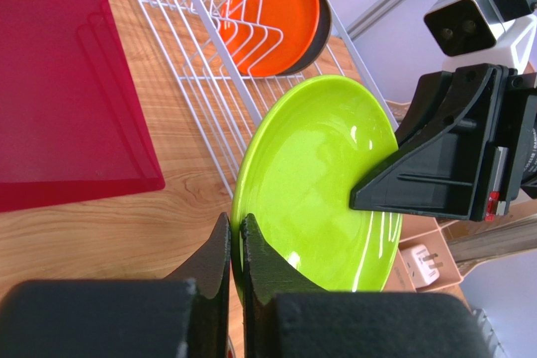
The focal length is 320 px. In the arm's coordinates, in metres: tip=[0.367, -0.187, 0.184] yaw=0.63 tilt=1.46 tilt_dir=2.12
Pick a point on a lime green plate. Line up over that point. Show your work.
Lime green plate: pixel (322, 140)
Spot straight below the gripper: (118, 292)
Error right in the image: about 0.048 m
Error up in the image: about 0.059 m
Image right, in the arm's axes = (cos(yaw), sin(yaw)) = (cos(0.63), sin(0.63)) = (0.808, 0.589)
Image up, in the arm's axes = (-sin(yaw), cos(yaw)) = (-0.589, 0.808)
Move = error right * image right + error up * image up = 0.048 * (0.808, 0.589) + 0.059 * (-0.589, 0.808) = (0.004, 0.076) m
New position = tip + move = (0.367, -0.187) + (0.004, 0.076) = (0.371, -0.111) m
Distance to move = sqrt(0.004^2 + 0.076^2) = 0.076 m
Lined up to begin with (within 0.02 m)? 0.076 >= 0.02, so no
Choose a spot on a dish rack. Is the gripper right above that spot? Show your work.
Dish rack: pixel (196, 50)
Spot straight below the gripper: (118, 292)
Error right in the image: about 0.038 m
Error up in the image: about 0.332 m
Image right, in the arm's axes = (cos(yaw), sin(yaw)) = (cos(0.63), sin(0.63)) = (0.808, 0.589)
Image up, in the arm's axes = (-sin(yaw), cos(yaw)) = (-0.589, 0.808)
Move = error right * image right + error up * image up = 0.038 * (0.808, 0.589) + 0.332 * (-0.589, 0.808) = (-0.165, 0.291) m
New position = tip + move = (0.367, -0.187) + (-0.165, 0.291) = (0.202, 0.104) m
Distance to move = sqrt((-0.165)^2 + 0.291^2) = 0.335 m
Lined up (within 0.02 m)? 0.335 >= 0.02, so no
